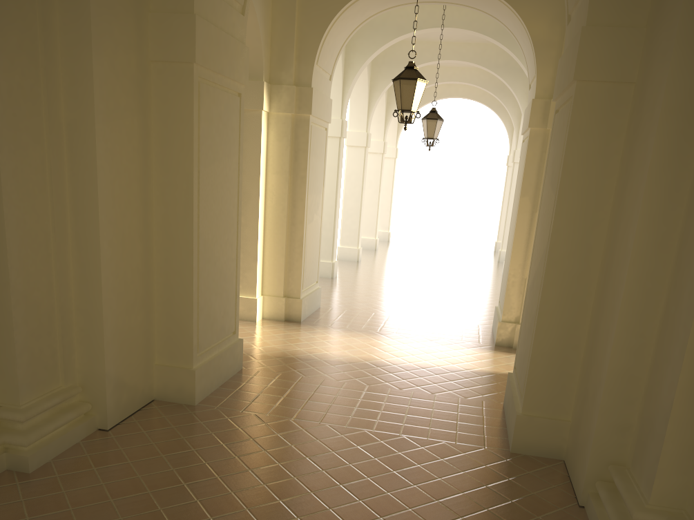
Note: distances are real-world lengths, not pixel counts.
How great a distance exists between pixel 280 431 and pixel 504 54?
15.5 metres

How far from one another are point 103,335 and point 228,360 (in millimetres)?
2131

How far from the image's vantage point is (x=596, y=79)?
5567 millimetres

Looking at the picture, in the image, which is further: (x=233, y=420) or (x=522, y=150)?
(x=522, y=150)

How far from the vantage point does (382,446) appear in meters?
5.97

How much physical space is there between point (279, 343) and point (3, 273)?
5016 millimetres

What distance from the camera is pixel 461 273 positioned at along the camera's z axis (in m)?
19.0

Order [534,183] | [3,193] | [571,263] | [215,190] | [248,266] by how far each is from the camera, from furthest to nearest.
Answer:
[248,266] > [534,183] > [215,190] > [571,263] > [3,193]

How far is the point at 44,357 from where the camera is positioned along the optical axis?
214 inches

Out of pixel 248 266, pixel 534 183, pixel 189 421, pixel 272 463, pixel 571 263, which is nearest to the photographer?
pixel 272 463

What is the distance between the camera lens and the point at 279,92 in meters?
10.6

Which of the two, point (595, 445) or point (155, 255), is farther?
point (155, 255)

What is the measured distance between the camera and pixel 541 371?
595cm

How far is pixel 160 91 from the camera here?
6.40 meters

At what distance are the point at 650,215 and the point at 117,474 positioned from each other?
4.82m

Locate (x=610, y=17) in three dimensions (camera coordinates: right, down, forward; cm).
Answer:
(224, -203, 553)

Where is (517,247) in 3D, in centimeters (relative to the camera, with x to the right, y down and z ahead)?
(284, -19, 1024)

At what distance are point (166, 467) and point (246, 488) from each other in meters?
0.82

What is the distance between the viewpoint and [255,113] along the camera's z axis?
34.3ft

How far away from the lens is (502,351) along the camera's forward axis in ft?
32.9

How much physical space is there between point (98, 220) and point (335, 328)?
19.1ft

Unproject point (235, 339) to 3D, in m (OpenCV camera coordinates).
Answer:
(-1.48, 1.05, 7.97)

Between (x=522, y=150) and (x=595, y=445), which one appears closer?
(x=595, y=445)
